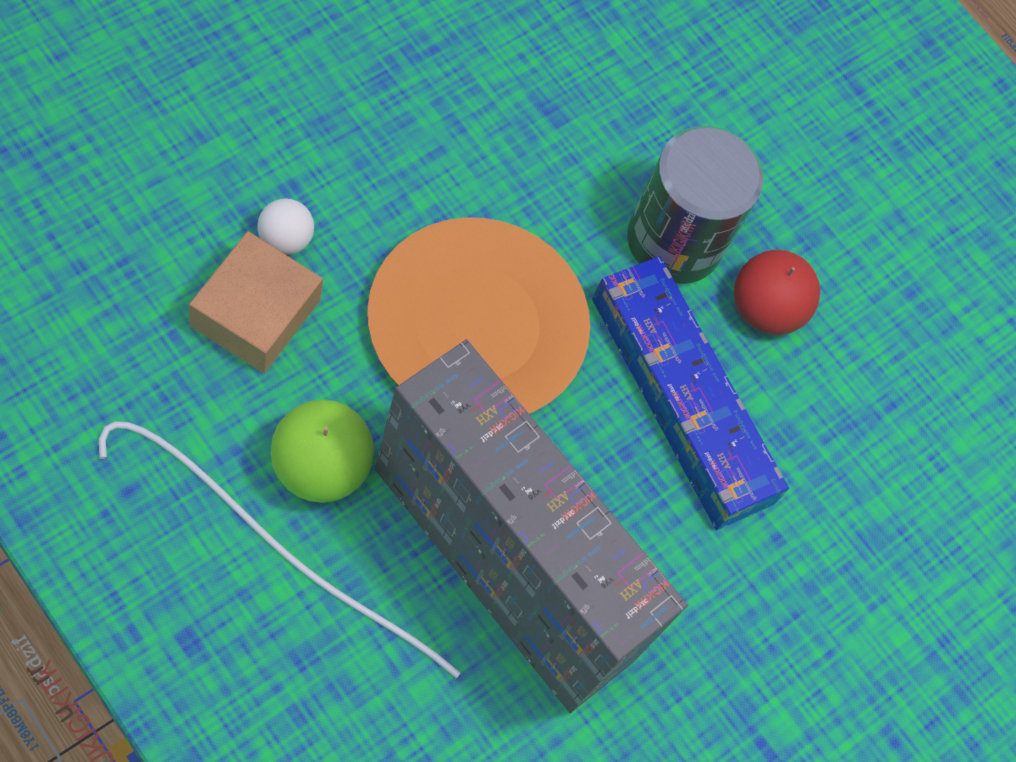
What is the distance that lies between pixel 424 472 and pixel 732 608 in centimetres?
24.7

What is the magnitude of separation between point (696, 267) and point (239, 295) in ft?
1.08

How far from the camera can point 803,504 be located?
120.8cm

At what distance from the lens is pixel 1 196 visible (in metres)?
1.20

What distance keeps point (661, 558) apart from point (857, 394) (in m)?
0.20

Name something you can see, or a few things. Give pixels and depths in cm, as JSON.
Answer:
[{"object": "box", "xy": [689, 393], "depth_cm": 118.7}]

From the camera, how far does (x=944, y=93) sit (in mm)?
1367

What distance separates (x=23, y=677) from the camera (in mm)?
1900

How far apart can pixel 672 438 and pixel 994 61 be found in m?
0.45

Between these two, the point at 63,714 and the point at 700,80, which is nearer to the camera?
the point at 700,80

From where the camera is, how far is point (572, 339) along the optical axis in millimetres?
1216

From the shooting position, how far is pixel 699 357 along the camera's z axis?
3.932 feet

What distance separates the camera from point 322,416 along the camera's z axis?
1.11m

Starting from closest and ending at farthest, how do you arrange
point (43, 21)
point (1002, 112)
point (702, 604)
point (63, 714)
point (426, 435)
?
point (426, 435), point (702, 604), point (43, 21), point (1002, 112), point (63, 714)

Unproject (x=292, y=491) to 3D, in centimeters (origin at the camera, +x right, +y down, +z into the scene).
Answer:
(-14.2, 7.3, 112.3)

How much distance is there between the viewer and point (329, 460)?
43.39 inches

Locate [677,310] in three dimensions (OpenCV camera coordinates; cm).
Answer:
(12.1, -5.0, 121.0)

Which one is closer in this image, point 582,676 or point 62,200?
point 582,676
